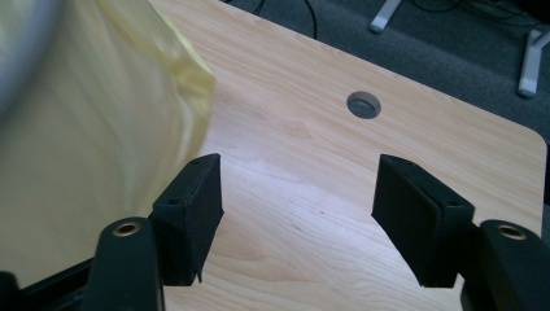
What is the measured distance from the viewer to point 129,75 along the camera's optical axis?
0.14 m

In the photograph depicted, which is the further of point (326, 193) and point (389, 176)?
point (326, 193)

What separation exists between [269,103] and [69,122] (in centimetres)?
29.8

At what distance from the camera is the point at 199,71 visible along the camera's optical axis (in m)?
0.20

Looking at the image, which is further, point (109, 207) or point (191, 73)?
point (191, 73)

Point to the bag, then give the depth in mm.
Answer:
[97,141], 128 mm

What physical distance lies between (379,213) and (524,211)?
1.191 ft

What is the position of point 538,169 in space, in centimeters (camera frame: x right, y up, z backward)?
(35.0, -1.8, -37.1)

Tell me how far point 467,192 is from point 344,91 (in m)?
0.21

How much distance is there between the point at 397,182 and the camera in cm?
8.8

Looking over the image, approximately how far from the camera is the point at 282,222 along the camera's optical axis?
319 mm

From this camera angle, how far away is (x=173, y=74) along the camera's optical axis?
179 millimetres

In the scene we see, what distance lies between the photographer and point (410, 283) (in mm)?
297

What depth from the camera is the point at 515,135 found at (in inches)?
15.55

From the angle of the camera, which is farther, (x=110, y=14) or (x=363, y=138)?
(x=363, y=138)

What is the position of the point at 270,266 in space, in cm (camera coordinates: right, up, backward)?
(-0.4, -11.7, -29.7)

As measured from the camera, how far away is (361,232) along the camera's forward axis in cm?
31.9

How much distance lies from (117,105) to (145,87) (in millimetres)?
24
